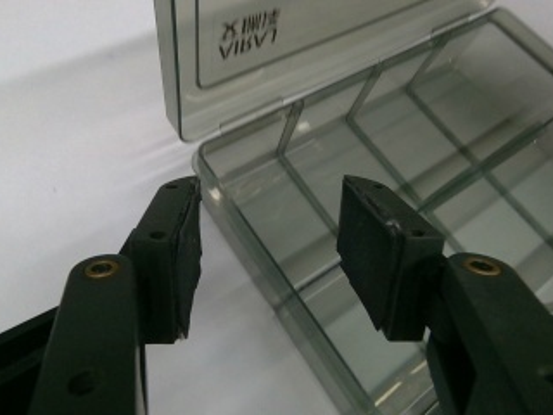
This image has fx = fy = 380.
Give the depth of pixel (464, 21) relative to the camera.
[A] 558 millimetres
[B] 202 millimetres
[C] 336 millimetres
B
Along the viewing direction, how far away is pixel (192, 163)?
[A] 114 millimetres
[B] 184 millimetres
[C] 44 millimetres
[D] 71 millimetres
B
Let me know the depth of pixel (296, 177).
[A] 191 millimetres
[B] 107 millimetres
A
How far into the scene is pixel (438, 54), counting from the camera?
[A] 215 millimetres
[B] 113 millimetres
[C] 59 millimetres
A
